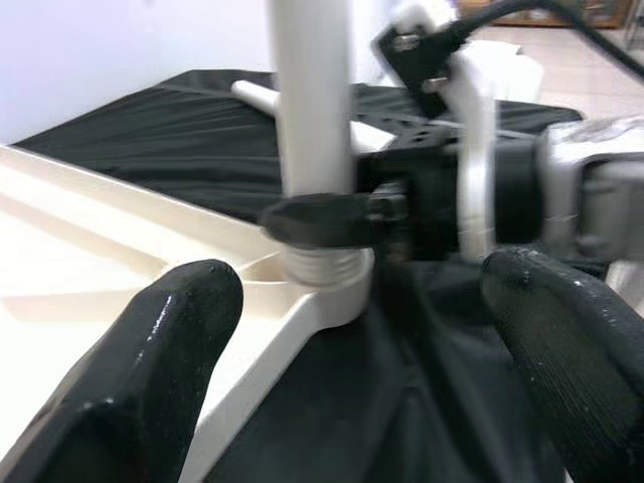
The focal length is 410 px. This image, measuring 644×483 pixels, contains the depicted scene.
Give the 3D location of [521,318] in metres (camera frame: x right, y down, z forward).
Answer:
(0.043, 0.016, 0.085)

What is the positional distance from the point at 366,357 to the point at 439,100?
0.416 ft

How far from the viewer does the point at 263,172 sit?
0.37 meters

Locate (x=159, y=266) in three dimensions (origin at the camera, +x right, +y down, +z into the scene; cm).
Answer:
(-10.5, 1.6, 25.9)

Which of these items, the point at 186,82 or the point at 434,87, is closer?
the point at 434,87

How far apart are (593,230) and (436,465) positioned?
0.12 meters

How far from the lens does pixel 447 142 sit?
0.18m

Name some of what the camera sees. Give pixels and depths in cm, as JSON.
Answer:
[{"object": "socket", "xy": [344, 302], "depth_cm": 21.8}]

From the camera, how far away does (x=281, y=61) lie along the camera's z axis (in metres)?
0.18

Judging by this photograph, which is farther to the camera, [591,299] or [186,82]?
[186,82]

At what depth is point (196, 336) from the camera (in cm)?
7.6

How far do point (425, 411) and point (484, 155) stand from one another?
11.2 cm

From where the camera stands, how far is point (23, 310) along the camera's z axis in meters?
0.22

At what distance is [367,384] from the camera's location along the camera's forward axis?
0.19 meters

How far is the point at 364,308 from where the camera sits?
23.0 centimetres

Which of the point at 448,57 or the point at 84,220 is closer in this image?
the point at 448,57

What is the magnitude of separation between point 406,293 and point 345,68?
128 millimetres

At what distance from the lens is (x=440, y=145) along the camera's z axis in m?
0.18
